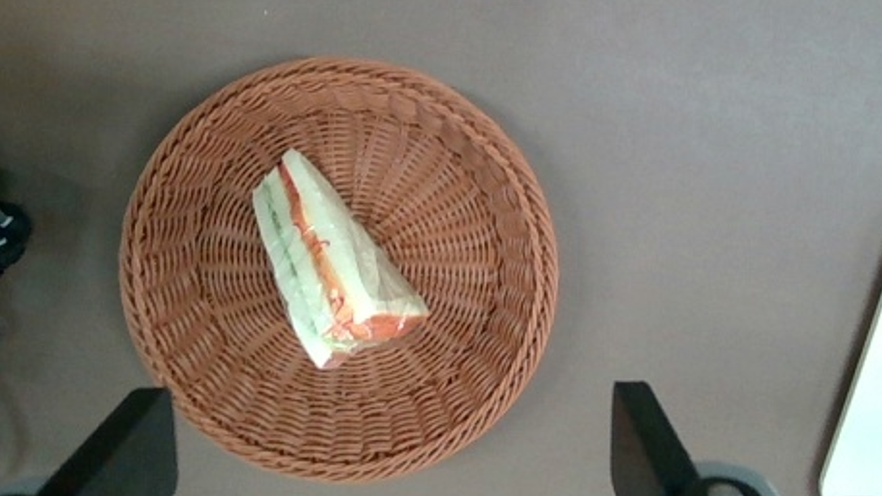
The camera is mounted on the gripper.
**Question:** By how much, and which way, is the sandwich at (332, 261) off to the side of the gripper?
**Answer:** 8.6 cm left

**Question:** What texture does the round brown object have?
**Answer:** Woven wicker

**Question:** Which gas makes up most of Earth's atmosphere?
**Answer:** Nitrogen

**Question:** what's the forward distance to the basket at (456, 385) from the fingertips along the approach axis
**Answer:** 35.5 cm

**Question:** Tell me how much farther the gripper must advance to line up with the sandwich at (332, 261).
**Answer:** 28.2 cm

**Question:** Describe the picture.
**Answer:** A wrapped sandwich lies in a round wicker basket on a plain grey surface, with dark gripper fingers at the bottom edge.

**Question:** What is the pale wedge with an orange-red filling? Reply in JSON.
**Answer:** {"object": "sandwich"}

